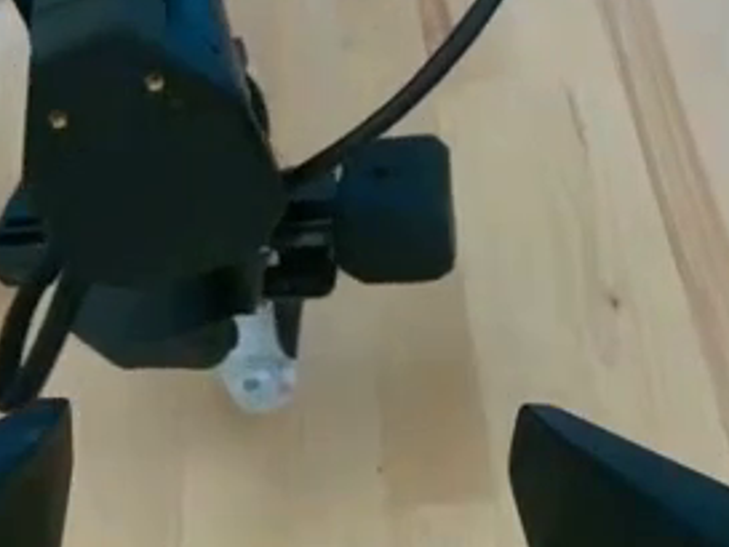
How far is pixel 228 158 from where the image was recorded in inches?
8.26

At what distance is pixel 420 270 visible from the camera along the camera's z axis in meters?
0.310

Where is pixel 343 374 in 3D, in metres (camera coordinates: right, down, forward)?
(-0.012, 0.049, 0.420)

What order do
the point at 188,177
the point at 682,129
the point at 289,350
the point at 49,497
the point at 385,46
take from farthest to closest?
the point at 385,46, the point at 682,129, the point at 289,350, the point at 188,177, the point at 49,497

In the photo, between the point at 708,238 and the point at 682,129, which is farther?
the point at 682,129

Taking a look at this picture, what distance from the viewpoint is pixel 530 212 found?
17.73 inches

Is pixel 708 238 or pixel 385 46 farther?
pixel 385 46

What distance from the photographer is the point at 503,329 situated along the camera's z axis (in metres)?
0.421

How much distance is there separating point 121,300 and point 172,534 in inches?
6.65

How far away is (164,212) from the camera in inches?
8.42

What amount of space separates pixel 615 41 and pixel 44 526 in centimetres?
46.5

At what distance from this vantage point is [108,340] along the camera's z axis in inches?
10.57

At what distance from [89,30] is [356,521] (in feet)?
0.871

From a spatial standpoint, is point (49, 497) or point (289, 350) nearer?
point (49, 497)

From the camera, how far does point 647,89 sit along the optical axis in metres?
0.478

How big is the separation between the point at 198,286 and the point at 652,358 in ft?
0.740

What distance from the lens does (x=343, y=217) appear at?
0.308 metres

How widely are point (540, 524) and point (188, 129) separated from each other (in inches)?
5.21

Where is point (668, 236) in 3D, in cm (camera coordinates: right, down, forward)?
(13.9, -1.7, 43.4)

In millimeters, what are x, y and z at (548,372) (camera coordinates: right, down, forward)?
(80, 45, 408)

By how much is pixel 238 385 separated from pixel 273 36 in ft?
0.817

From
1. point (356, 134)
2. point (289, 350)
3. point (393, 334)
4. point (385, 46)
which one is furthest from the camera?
point (385, 46)

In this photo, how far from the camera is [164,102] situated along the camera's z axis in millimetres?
195
